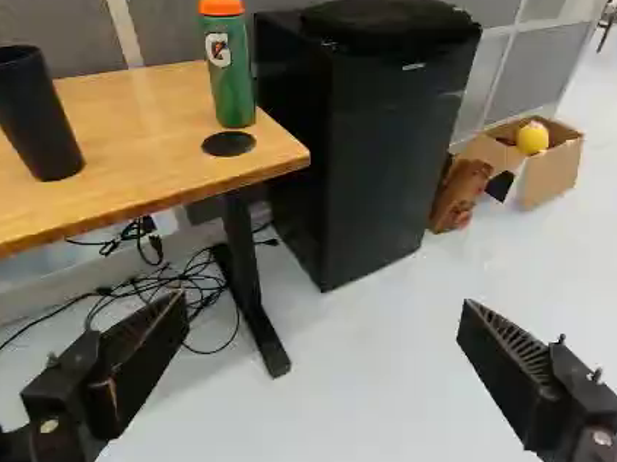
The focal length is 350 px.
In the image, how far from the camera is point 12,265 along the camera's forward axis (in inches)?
42.08

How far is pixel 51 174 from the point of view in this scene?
48.9cm

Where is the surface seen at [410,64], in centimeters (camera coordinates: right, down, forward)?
(23.4, -38.4, 78.7)

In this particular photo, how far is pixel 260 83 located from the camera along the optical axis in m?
1.06

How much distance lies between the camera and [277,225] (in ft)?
4.46

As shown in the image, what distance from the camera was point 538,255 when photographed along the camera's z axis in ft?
4.38

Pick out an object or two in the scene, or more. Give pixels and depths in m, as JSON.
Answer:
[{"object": "ball", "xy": [533, 137], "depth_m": 1.428}, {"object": "cabinet", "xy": [361, 140], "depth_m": 0.848}, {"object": "box", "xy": [553, 171], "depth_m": 1.521}]

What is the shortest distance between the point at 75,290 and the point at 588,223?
2.03m

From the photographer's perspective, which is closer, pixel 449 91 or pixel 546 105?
pixel 449 91

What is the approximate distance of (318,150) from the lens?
859 millimetres

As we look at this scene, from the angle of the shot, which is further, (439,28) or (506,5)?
(506,5)

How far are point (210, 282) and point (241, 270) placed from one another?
0.32 m

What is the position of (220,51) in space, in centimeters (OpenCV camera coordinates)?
(-13.5, -27.6, 53.6)

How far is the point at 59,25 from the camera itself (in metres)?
0.76

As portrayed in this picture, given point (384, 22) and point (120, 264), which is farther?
point (120, 264)

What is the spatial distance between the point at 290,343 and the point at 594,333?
3.195 feet

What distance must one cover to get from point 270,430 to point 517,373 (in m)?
0.86

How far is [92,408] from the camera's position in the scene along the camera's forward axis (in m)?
0.12
